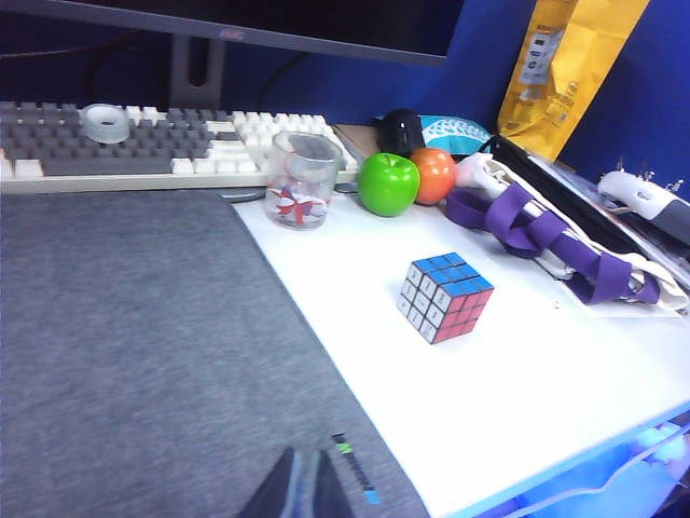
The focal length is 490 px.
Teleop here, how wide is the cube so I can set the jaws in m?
0.085 m
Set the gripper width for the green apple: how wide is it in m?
0.079 m
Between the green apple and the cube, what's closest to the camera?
the cube
